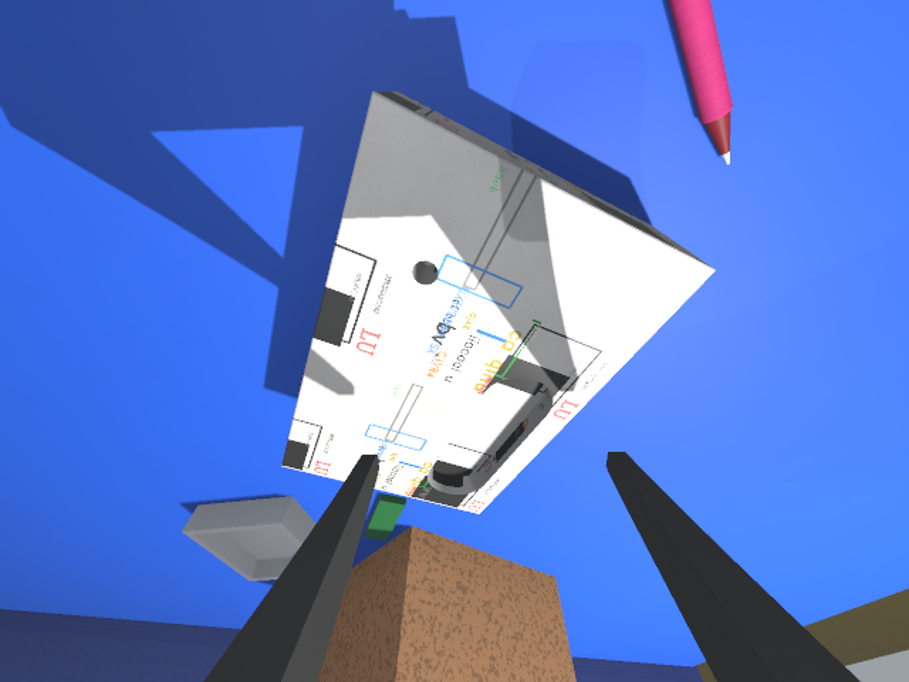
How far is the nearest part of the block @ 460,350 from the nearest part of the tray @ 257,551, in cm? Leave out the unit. 12.4
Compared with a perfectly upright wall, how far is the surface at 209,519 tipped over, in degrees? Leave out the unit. 0
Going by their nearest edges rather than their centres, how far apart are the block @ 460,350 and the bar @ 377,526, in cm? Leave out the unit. 8.5
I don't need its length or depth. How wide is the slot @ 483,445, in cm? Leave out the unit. 3.4
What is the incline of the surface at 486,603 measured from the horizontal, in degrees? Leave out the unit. 90
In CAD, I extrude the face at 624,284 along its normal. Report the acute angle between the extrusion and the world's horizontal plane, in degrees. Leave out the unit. 90
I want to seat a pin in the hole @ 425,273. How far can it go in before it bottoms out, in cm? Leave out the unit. 1.7
